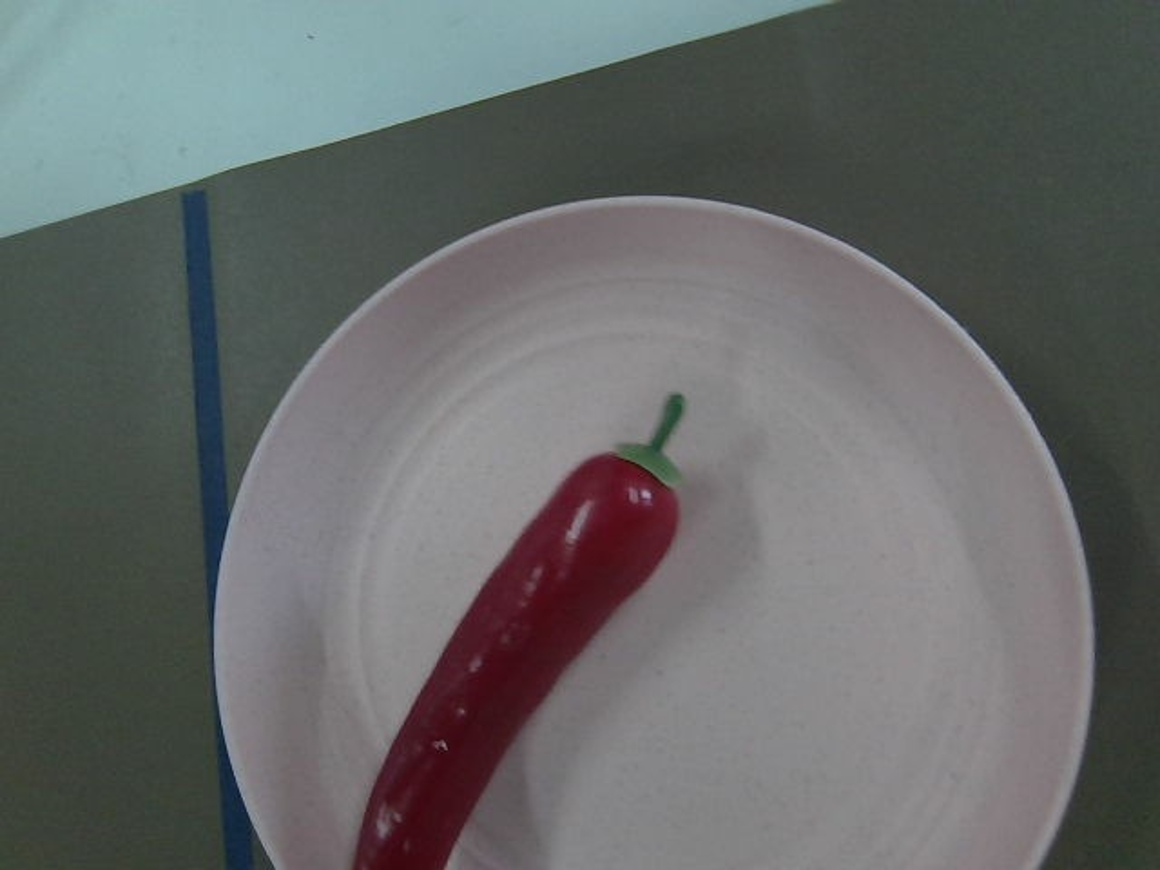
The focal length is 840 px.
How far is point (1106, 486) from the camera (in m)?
0.217
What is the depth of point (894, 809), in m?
0.212
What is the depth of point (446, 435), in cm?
25.2
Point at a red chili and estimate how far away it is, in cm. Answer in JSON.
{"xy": [602, 533], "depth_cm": 22.7}
